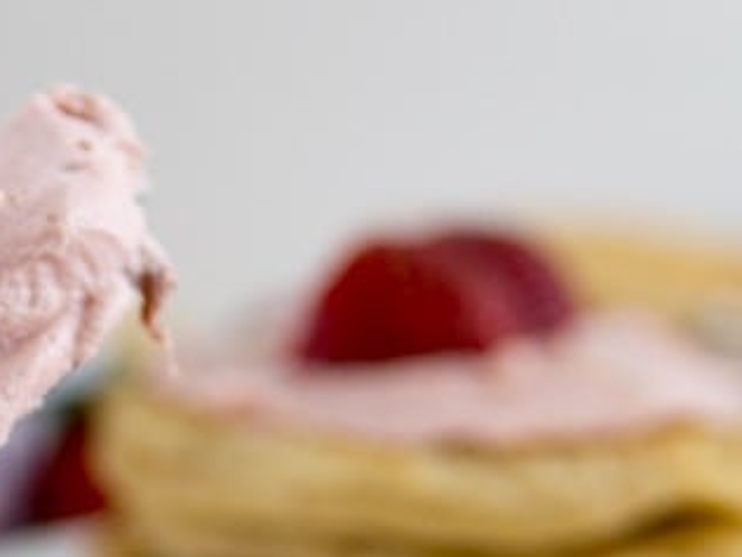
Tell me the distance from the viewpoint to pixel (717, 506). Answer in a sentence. The scene depth at pixel (717, 506) is 17.8 inches.
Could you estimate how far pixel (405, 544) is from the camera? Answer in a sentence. The scene depth at pixel (405, 544) is 18.1 inches.
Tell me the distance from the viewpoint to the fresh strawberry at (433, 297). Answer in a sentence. Along the camera's viewing axis, the fresh strawberry at (433, 297) is 19.3 inches out.
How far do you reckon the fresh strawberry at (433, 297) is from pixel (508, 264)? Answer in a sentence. The vector from the fresh strawberry at (433, 297) to pixel (508, 264) has a length of 0.9 inches.
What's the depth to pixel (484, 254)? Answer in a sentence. The camera is separated from pixel (484, 254) by 20.0 inches.
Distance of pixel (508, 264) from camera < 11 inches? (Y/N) N
